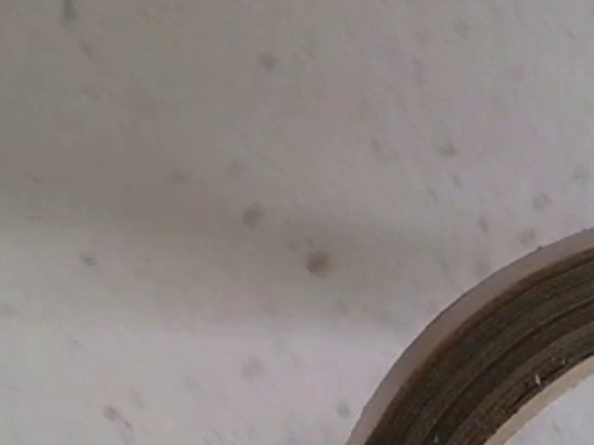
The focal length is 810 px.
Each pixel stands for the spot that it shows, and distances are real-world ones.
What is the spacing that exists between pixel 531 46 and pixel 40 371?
153 millimetres

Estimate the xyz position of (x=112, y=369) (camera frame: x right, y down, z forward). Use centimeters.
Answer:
(-4.3, 3.5, 19.0)

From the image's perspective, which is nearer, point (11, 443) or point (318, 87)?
point (11, 443)

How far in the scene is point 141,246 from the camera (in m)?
0.194

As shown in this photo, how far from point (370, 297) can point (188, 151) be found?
5.8 cm

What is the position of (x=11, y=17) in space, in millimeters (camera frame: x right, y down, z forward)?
(-64, -46, 193)

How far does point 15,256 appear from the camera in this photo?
188mm

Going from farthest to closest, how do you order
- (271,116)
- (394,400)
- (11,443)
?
(271,116), (11,443), (394,400)

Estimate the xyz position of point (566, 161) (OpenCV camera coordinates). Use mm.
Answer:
(75, -17, 221)

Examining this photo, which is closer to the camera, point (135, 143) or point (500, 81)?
point (135, 143)

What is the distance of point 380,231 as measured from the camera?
207 millimetres

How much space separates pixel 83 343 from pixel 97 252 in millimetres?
21

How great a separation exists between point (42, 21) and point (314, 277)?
0.285ft

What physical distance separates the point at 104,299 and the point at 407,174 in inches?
3.23

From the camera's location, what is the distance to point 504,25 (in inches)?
8.69

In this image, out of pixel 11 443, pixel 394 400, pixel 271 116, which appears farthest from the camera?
pixel 271 116

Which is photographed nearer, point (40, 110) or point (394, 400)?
point (394, 400)

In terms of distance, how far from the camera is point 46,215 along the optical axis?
0.623 ft

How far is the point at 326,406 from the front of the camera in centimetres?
19.9

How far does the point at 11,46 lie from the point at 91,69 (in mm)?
18

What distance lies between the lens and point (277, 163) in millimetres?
203

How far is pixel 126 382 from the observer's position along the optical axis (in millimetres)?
190

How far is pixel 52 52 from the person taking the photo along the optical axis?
19.4 cm
